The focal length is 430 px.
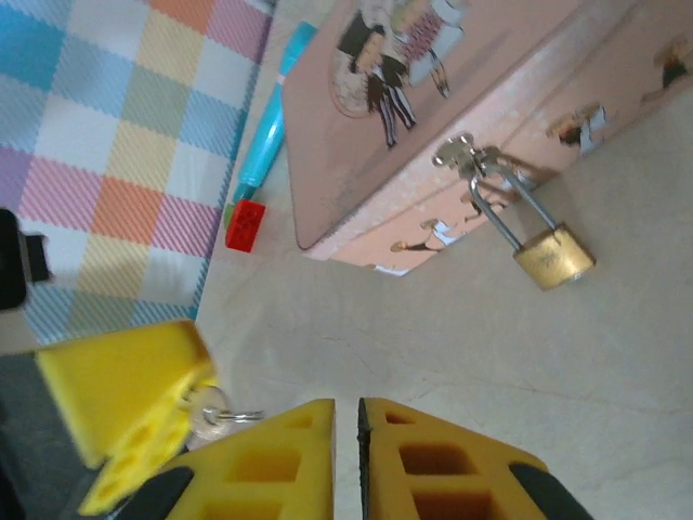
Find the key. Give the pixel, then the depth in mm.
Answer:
(206, 410), 130 mm

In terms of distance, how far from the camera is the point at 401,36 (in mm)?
239

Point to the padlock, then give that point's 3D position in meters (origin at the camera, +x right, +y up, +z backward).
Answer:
(552, 257), at (0.106, 0.002, -0.211)

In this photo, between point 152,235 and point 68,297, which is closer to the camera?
point 68,297

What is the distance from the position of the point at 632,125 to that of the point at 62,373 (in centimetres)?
26.2

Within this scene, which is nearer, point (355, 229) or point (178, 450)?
point (178, 450)

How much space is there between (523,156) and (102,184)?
0.609 m

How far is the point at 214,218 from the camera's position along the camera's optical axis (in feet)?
2.395

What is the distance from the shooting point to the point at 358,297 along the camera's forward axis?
0.355 meters

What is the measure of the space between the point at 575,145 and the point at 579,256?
2.32 inches

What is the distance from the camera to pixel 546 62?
6.62 inches

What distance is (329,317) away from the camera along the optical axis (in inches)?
15.03

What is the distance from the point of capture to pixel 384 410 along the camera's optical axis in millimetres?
83

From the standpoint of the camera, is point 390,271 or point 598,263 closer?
point 598,263

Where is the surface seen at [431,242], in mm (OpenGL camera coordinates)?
(59, 13, -281)

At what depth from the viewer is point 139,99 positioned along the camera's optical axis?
64.1cm

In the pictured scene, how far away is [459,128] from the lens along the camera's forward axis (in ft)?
0.634

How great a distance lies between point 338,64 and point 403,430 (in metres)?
0.271

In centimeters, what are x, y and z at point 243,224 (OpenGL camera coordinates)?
(-12.2, 4.6, -53.0)

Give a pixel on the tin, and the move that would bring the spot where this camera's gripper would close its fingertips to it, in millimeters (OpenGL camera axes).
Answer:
[455, 119], offset (50, 100, -101)
